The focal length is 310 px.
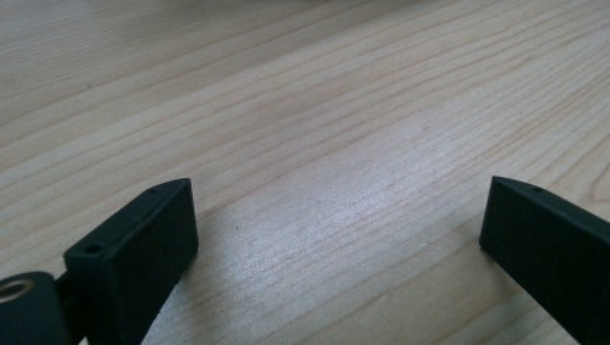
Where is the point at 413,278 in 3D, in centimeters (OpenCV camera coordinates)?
(3.5, 3.4, 9.9)

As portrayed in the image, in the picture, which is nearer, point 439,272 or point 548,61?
point 439,272

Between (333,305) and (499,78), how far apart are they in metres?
0.12

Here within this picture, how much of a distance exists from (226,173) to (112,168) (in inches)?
1.75

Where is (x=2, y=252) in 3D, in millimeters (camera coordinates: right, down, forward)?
(-103, 27, 105)

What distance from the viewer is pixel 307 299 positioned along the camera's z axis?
97mm

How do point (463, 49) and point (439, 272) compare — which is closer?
point (439, 272)

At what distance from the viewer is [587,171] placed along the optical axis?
114mm

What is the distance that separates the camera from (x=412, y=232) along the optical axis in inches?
4.18

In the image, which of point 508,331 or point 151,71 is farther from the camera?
point 151,71

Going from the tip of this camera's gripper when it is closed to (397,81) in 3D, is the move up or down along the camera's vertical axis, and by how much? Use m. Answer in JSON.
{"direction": "up", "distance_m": 0.048}

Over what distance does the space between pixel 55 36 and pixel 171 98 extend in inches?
3.11

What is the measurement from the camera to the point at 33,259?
0.335 feet

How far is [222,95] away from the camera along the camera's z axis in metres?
0.14

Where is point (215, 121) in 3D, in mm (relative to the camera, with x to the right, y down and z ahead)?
(-37, -21, 128)

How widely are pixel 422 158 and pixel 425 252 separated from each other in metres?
0.04

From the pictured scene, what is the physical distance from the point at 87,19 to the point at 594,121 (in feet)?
0.79

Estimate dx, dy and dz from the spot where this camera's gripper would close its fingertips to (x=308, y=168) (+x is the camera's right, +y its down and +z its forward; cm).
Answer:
(-0.8, -0.9, 0.4)

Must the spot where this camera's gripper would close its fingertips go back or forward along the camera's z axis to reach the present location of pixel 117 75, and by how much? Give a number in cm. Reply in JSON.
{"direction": "forward", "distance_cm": 2.9}

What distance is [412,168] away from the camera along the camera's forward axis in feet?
0.38

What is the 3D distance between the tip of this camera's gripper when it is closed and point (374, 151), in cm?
2.4

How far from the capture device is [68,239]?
10.7 cm

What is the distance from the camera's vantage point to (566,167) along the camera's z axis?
0.377 ft

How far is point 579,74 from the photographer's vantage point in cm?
13.8
